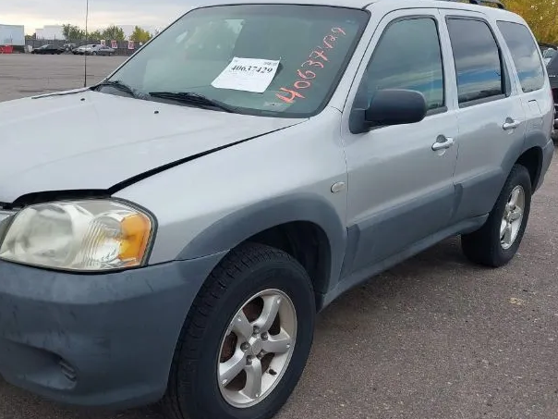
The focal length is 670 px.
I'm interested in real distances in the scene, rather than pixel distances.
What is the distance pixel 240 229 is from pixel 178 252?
0.29 metres

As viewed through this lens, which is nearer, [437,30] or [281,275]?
[281,275]

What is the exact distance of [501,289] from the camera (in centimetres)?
460

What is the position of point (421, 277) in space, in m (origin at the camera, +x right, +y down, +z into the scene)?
(0.99, 0.47, 4.73)

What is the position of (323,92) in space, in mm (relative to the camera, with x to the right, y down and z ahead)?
(205, -534, 3093)

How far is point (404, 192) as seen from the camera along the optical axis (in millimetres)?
3480

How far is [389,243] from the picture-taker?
11.5ft

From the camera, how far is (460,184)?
13.2 ft

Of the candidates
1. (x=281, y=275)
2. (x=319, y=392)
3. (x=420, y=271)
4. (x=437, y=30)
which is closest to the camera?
(x=281, y=275)

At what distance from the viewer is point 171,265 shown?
7.30 ft

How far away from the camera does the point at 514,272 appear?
494 centimetres

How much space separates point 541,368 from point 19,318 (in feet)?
8.56

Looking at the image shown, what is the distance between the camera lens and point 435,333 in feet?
12.7

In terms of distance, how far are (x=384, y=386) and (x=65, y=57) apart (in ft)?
186

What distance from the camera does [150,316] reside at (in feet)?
7.19

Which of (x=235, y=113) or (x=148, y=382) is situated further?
(x=235, y=113)

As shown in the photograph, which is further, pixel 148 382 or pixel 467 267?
pixel 467 267

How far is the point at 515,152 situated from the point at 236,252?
281 centimetres

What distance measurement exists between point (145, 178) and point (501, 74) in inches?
124

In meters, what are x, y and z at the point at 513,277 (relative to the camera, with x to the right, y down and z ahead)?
(1.64, 0.48, 4.82)

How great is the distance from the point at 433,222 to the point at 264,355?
4.93ft

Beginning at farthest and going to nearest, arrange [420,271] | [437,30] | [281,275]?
[420,271]
[437,30]
[281,275]

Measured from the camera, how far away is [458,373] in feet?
11.2
